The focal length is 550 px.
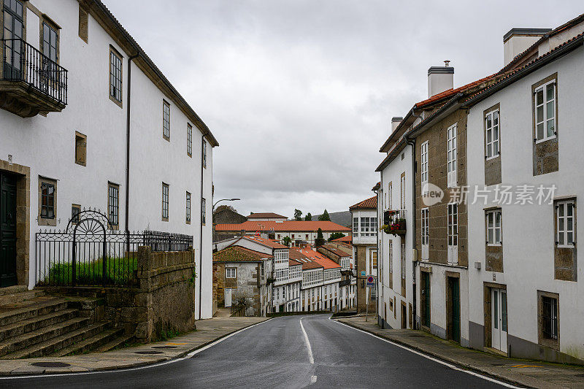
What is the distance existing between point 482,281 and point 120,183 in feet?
41.6

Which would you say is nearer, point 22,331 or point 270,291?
point 22,331

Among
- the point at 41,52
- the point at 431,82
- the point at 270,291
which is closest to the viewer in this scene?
the point at 41,52

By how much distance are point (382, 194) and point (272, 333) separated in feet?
53.4

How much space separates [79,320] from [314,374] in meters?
5.96

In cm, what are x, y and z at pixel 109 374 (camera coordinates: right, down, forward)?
(-315, 310, 948)

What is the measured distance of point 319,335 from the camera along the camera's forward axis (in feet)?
79.6

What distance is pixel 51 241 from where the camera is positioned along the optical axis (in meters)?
14.4

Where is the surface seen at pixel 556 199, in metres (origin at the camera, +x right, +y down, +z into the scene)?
(6.05, 0.12, 12.58)

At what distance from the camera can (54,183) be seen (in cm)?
1483

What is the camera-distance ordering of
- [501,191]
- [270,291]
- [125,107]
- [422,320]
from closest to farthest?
[501,191]
[125,107]
[422,320]
[270,291]

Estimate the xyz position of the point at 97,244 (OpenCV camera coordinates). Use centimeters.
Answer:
(-636, 165, 1798)

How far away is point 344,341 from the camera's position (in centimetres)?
2038

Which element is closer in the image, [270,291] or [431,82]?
[431,82]

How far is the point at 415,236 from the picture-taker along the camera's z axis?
24812mm

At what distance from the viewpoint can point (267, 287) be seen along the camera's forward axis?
225ft

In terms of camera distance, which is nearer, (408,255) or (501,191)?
(501,191)

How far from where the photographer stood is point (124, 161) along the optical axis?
65.9 feet

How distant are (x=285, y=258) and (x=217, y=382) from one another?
220 ft

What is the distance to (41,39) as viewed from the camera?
1390 centimetres

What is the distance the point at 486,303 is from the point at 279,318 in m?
40.9

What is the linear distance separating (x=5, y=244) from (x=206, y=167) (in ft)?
76.8

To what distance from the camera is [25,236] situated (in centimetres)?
1327
